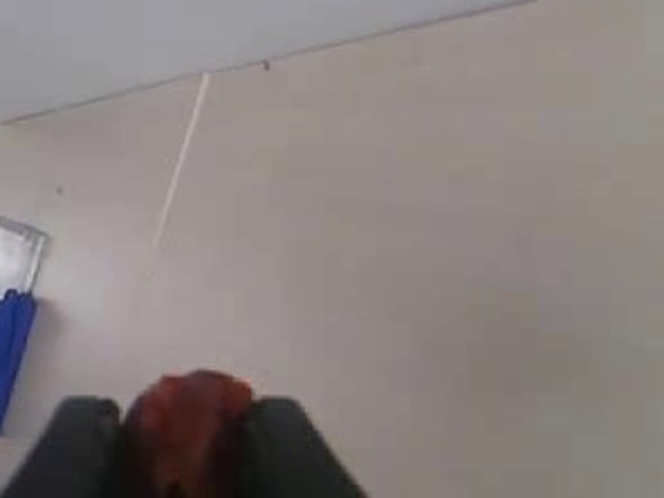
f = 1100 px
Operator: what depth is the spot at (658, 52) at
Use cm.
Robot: 40.8 cm
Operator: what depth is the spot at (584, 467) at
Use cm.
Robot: 38.2 cm
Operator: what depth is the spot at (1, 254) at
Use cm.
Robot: 147.9 cm
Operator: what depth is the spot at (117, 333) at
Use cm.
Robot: 88.8 cm
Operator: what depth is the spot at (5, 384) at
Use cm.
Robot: 117.8 cm
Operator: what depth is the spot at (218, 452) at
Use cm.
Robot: 10.6 cm
